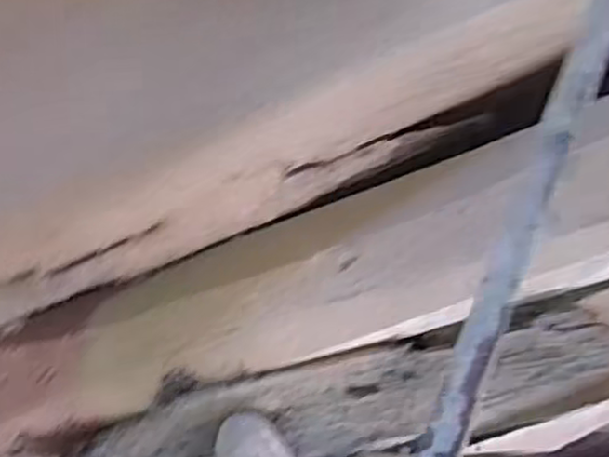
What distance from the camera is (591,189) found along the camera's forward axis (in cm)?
103.3

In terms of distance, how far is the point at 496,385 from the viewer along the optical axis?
1158 mm

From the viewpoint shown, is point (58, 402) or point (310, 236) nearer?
point (58, 402)

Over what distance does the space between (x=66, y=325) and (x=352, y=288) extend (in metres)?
0.460

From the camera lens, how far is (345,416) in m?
1.109

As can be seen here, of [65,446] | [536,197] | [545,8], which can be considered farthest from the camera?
[545,8]

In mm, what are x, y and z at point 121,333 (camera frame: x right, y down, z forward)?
(-292, 165, 1087)

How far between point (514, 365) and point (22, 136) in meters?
0.816

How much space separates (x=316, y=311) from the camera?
3.535 ft

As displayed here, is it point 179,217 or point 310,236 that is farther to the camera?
point 310,236

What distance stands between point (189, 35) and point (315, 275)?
40.3 cm

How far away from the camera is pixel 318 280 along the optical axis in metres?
1.075

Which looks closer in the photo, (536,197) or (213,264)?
(536,197)

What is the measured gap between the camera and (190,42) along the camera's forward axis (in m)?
1.098

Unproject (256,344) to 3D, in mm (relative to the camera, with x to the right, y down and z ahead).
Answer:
(-75, 178, 1077)

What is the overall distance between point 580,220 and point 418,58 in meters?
0.320

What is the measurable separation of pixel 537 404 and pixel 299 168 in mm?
506

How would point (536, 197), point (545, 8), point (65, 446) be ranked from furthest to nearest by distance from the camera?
point (545, 8), point (65, 446), point (536, 197)

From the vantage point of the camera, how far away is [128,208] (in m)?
1.015

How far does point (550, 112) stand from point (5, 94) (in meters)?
0.700

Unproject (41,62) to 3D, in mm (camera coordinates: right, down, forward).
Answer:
(-387, -244, 1028)

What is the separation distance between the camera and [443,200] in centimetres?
108.6

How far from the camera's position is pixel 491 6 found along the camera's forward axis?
3.741 ft
